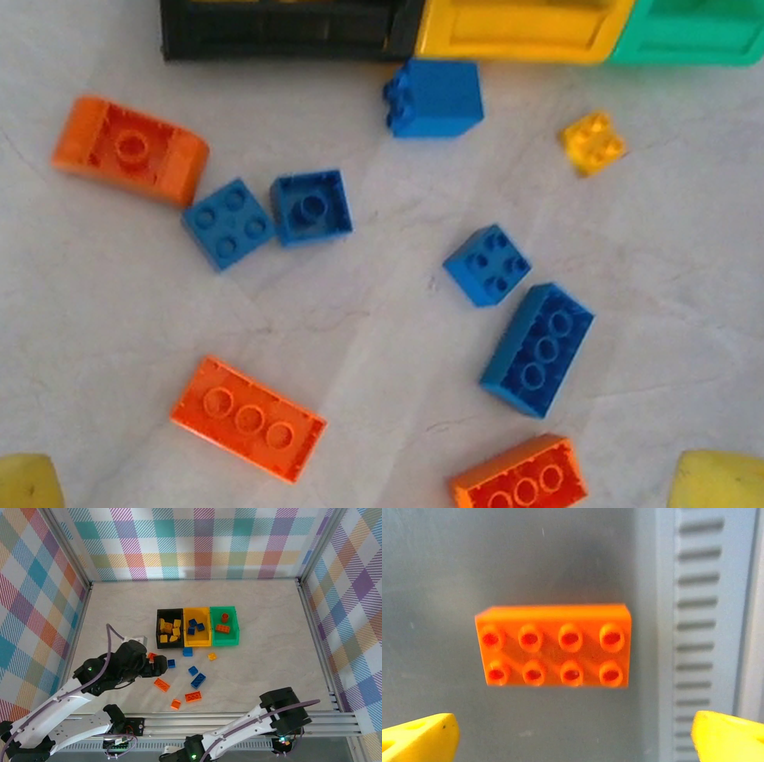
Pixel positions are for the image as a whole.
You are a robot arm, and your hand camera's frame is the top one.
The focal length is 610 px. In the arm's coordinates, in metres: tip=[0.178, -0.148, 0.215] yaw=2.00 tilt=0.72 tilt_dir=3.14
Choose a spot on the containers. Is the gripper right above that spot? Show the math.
Containers: at (516, 32)
Spot straight below the gripper: (213, 412)
Error right in the picture ≈ 0.143 m
Error up in the picture ≈ 0.187 m
Picture right, in the arm's axes = (cos(yaw), sin(yaw)) = (cos(2.00), sin(2.00)) = (-0.416, 0.909)
Picture up, in the arm's axes = (-sin(yaw), cos(yaw)) = (-0.909, -0.416)
Move = error right × picture right + error up × picture up = 0.143 × (-0.416, 0.909) + 0.187 × (-0.909, -0.416) = (-0.229, 0.052) m
Target = tip + move = (0.178, -0.148) + (-0.229, 0.052) = (-0.051, -0.096) m
Length of the move = √((-0.229)² + 0.052²) = 0.235 m
Lined up (within 0.02 m)? 0.235 ≥ 0.02, so no
